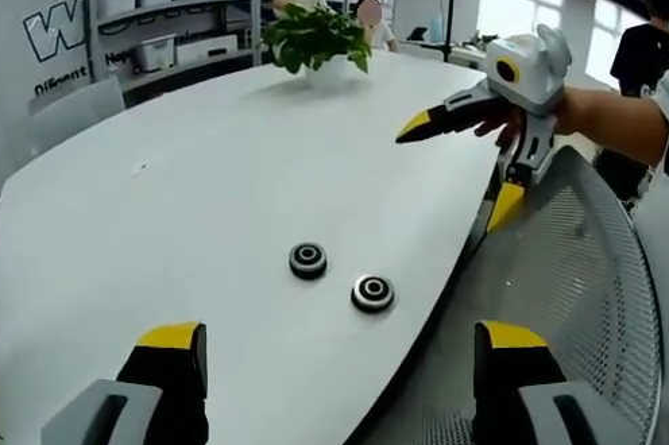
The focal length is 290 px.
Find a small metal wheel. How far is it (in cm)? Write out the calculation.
Position in the image: (374, 291)
Opposite edges: (351, 293), (393, 293)
Span in pixels = 393 - 351 = 42 px
True span ≈ 4.3 cm
Depth = focal length × true span / span in pixels = 290 × 4.3 / 42 = 29.7 cm
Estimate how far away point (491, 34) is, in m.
4.207
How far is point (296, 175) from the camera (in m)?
0.479
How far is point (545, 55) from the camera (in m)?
0.185
